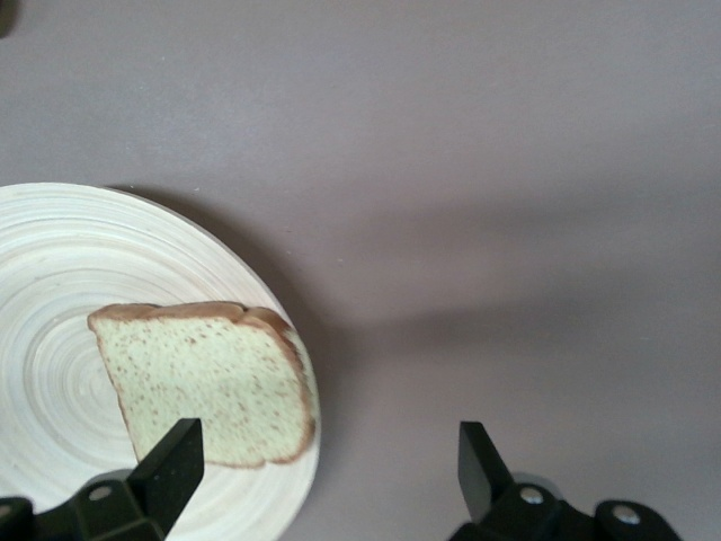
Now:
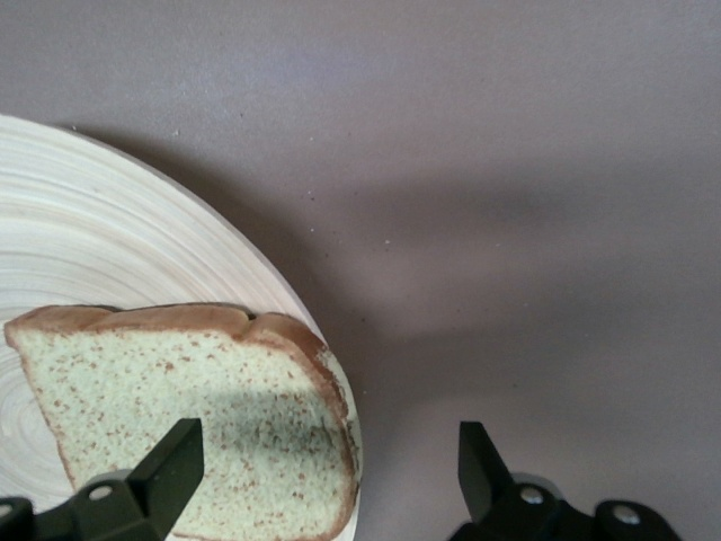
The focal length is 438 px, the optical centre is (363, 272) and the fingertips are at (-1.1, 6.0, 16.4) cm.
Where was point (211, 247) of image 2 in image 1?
[219, 265]
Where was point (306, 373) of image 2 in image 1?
[277, 343]
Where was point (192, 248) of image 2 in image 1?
[207, 265]
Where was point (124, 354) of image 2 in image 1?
[164, 334]
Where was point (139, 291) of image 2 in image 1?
[172, 293]
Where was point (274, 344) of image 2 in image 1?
[257, 325]
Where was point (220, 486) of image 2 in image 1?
[225, 423]
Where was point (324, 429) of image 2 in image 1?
[289, 380]
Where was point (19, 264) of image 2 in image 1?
[96, 276]
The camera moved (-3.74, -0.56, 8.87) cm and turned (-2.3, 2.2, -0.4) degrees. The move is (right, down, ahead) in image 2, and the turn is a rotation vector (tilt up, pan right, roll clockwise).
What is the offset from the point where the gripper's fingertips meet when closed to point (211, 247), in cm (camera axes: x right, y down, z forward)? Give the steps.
Same point in image 1: (219, 265)
Lens distortion: small
With the camera's turn undone = (219, 265) rotated by (2.3, -2.2, 0.4) degrees = (200, 246)
Disparity in x = 200 − 211 = -11 px
Pixels from centre = 200 − 363 = -163 px
Depth = (focal length × move right − pixels from centre × move ahead) / disparity = (438 × (-3.74) − (-163) × 8.87) / (-11) = (-1638.12 − (-1445.81)) / (-11) = -192.31 / (-11) = 17.5 cm
Right of the camera = (x − centre x) × depth / focal length = (211 − 363) × 17.5 / 438 = -6.1 cm
Down from the camera = (y − centre y) × depth / focal length = (247 − 272) × 17.5 / 438 = -1.0 cm
Offset = (right, down, depth) − fingertips = (-6.1, -1.0, 17.5) − (-1.1, 6.0, 16.4) = (-5.0, -7.0, 1.1) cm
Would the fingertips close on that exact spot? no
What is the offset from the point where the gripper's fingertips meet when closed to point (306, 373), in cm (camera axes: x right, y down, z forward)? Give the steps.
Same point in image 1: (277, 343)
Lens distortion: small
With the camera's turn undone = (277, 343) rotated by (2.3, -2.2, 0.4) degrees = (259, 325)
Disparity in y = 325 − 373 = -48 px
Pixels from centre = 325 − 272 = 53 px
Depth = (focal length × move down − pixels from centre × move ahead) / disparity = (438 × (-0.56) − 53 × 8.87) / (-48) = (-245.28 − 470.11) / (-48) = -715.39 / (-48) = 14.9 cm
Right of the camera = (x − centre x) × depth / focal length = (306 − 363) × 14.9 / 438 = -1.9 cm
Down from the camera = (y − centre y) × depth / focal length = (373 − 272) × 14.9 / 438 = 3.4 cm
Offset = (right, down, depth) − fingertips = (-1.9, 3.4, 14.9) − (-1.1, 6.0, 16.4) = (-0.8, -2.6, -1.5) cm
Would the fingertips close on that exact spot? no
